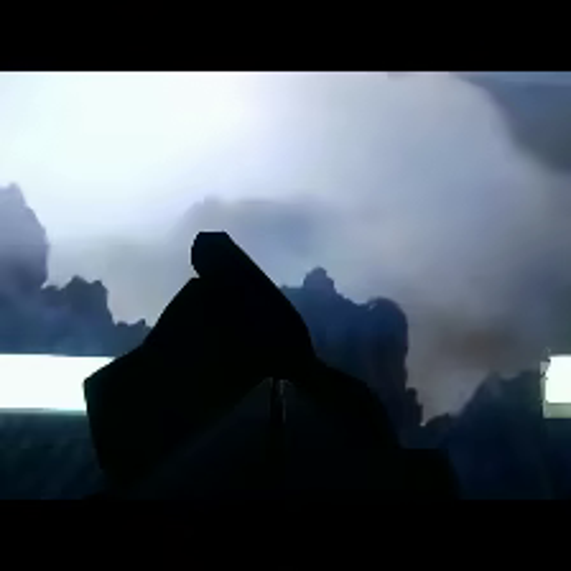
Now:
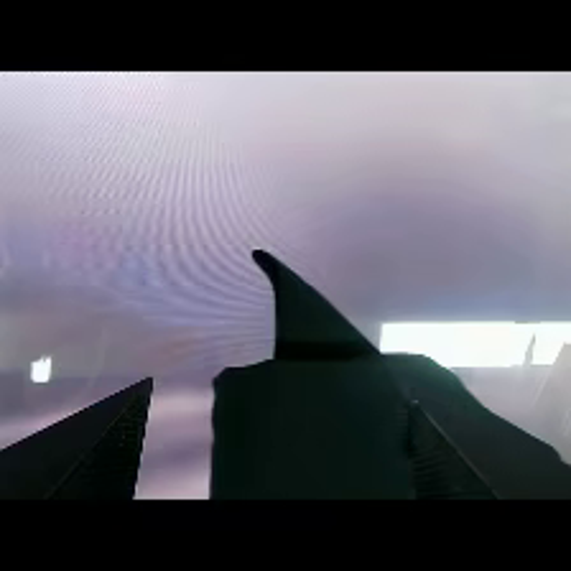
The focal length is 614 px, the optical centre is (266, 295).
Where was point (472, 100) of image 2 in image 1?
out of view
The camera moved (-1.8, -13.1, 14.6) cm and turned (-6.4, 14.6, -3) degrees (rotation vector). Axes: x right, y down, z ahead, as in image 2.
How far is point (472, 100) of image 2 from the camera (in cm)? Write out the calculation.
Match in image 1: out of view, so can't triangulate
Estimated depth ≈ 37.0 cm
